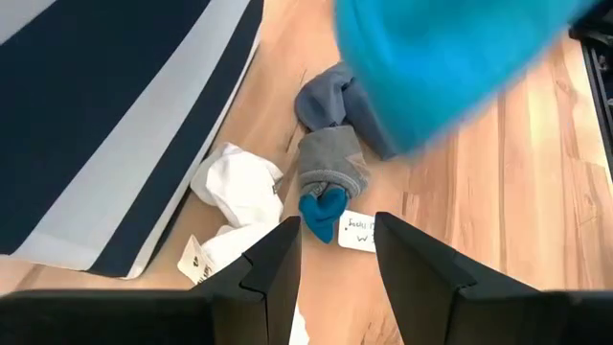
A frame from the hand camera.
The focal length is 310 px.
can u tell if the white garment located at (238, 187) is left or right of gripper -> left
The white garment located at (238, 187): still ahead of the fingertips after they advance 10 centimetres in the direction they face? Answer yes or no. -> yes
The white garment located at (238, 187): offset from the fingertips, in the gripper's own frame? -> left 7.5 centimetres, down 5.1 centimetres, forward 16.4 centimetres
